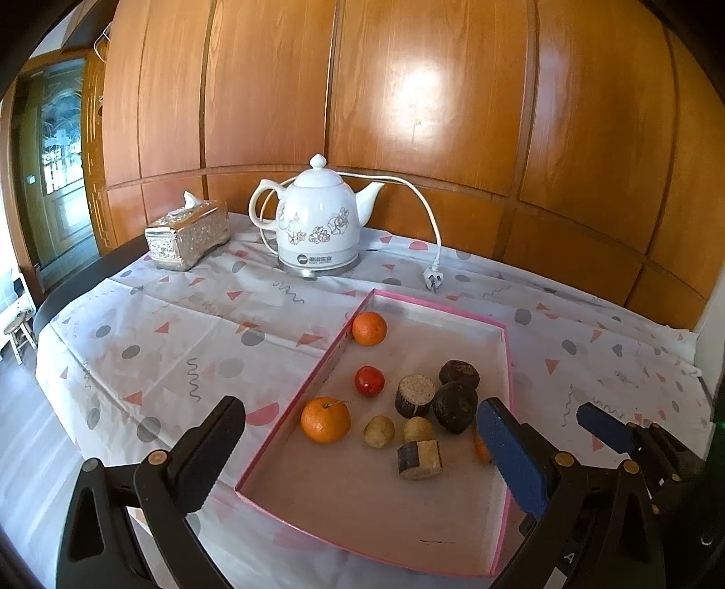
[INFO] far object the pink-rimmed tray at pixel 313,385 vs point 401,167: point 401,167
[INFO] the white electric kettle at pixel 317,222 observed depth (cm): 40.5
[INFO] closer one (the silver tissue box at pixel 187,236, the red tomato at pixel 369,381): red tomato
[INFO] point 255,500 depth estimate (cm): 16.5
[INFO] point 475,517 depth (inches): 6.4
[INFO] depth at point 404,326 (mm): 355
